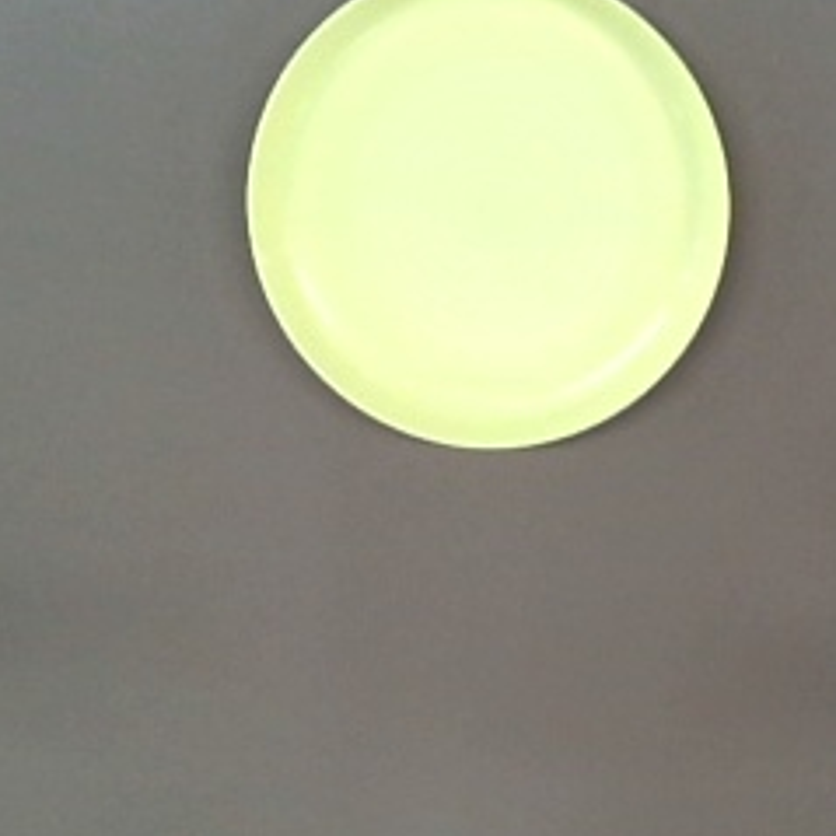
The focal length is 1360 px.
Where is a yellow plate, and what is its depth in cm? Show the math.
Pixel: (487, 159)
Edges: (250, 202), (725, 202)
Apparent size = 725 − 250 = 475 px
Actual size ≈ 18.4 cm
Depth = focal length × actual size / apparent size = 1360 × 18.4 / 475 = 52.7 cm
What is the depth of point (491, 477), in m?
0.57
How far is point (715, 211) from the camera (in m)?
0.52
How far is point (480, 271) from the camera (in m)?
0.54
